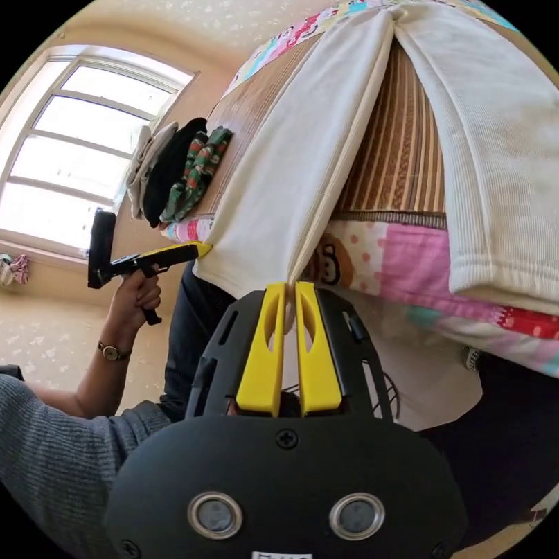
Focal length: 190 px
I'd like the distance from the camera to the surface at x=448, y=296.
0.116 metres
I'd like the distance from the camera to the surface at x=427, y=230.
0.120 metres
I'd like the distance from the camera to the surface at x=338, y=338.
0.079 metres
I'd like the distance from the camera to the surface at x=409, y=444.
0.035 metres
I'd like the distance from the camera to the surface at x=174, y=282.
1.504 metres
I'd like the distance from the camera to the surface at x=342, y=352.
0.073 metres
